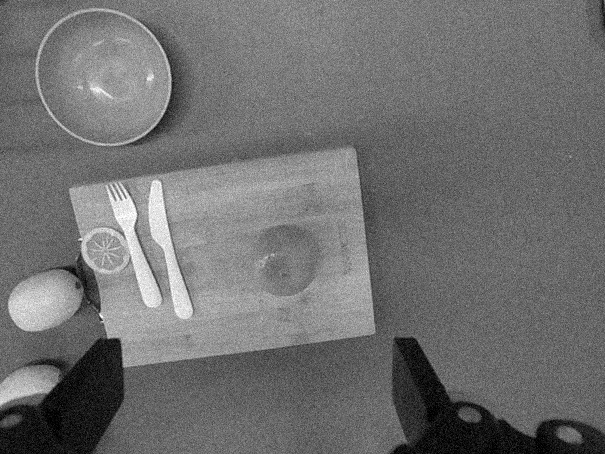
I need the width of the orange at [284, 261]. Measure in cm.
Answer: 7.2
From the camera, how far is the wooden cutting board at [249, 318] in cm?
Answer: 56.1
